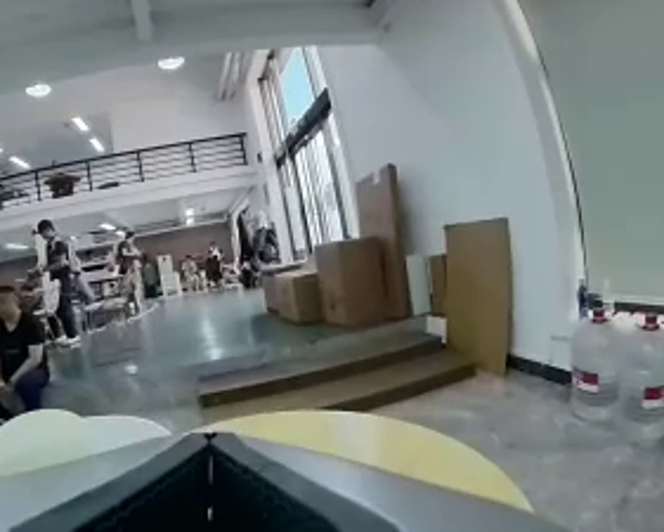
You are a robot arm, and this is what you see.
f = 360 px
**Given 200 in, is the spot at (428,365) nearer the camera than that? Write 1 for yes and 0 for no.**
1

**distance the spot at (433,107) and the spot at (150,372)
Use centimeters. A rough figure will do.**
Approximately 268 cm

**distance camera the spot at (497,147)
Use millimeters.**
Approximately 2114 mm

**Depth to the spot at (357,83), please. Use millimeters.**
Approximately 3159 mm

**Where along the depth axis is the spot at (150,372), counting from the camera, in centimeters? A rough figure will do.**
Approximately 214 cm

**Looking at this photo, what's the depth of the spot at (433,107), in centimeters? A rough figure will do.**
Approximately 247 cm

